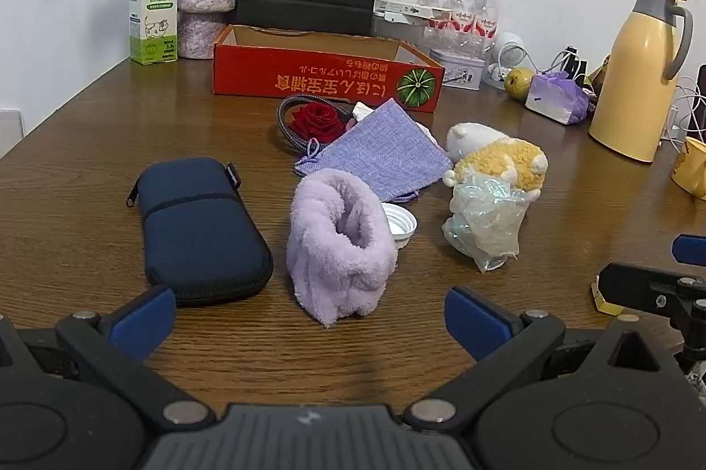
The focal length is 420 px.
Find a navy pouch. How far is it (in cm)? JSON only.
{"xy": [207, 251], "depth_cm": 23.1}
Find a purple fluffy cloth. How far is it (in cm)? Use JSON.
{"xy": [342, 253], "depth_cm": 20.4}
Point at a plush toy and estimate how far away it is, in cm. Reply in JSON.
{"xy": [512, 161], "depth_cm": 33.8}
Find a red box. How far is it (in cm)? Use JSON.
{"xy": [257, 62], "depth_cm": 54.8}
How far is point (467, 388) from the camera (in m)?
0.066
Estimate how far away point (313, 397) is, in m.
0.183
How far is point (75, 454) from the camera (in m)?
0.043
